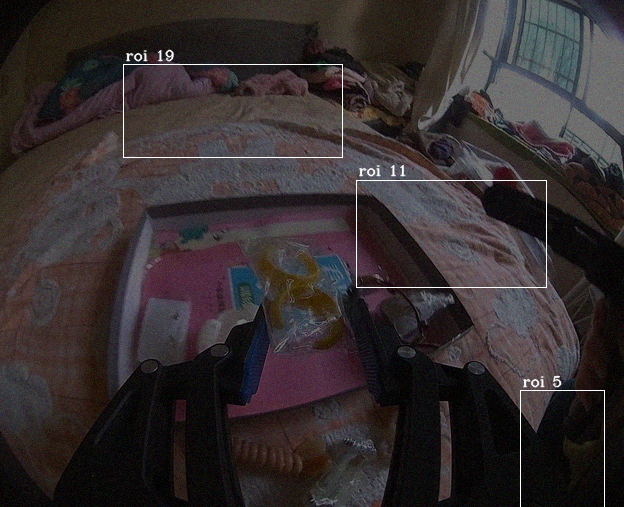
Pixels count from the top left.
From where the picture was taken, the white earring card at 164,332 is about 15.8 cm away.
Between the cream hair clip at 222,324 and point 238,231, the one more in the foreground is the cream hair clip at 222,324.
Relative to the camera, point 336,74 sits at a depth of 125.9 cm.
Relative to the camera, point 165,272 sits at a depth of 21.4 cm.
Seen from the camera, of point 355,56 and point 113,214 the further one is point 355,56.
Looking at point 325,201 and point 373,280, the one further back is point 325,201.
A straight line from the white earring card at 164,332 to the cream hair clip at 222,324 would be 5.5 cm long.
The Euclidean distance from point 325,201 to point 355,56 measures 221.8 cm.
